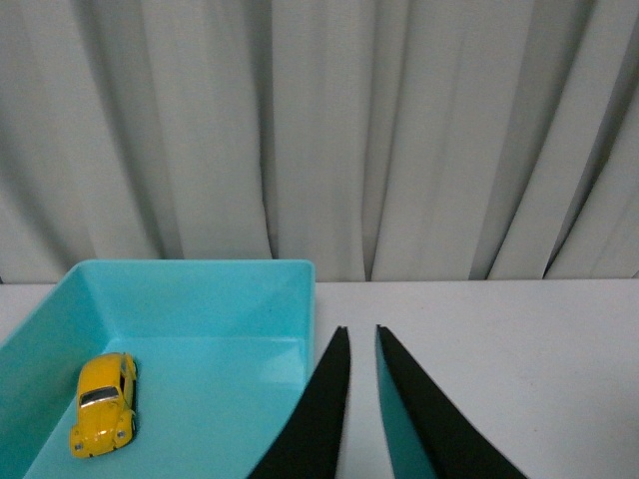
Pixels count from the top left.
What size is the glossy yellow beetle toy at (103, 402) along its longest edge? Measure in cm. 8.9
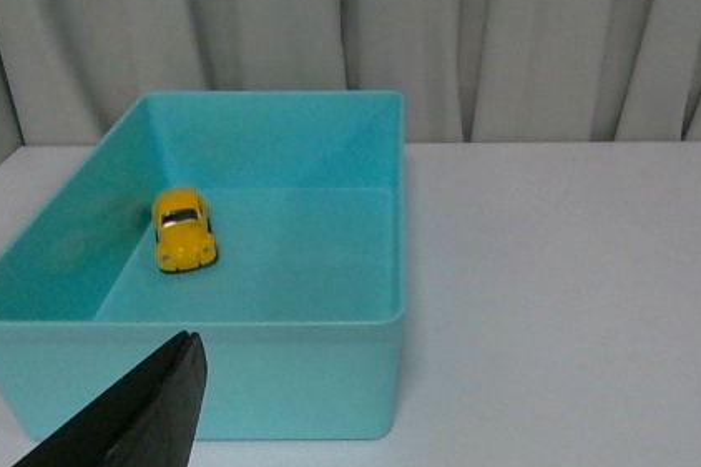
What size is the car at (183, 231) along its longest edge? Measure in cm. 6.8
